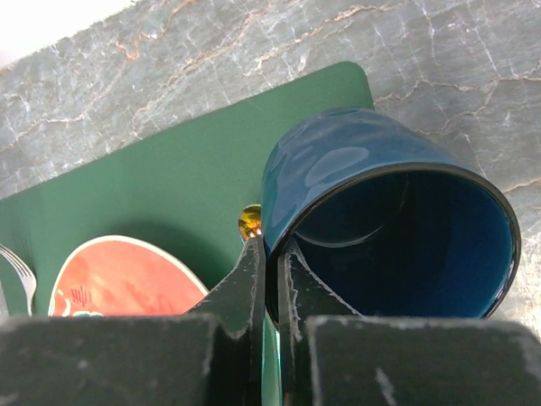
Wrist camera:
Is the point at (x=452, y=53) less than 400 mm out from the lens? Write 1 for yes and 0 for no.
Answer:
1
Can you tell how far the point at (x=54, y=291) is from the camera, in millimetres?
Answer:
351 mm.
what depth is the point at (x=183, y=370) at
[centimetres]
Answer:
3.1 cm.
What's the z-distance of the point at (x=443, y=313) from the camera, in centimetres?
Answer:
15.4 cm.
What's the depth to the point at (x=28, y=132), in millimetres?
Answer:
393 mm.
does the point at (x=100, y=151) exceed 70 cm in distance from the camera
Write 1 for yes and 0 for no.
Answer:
0
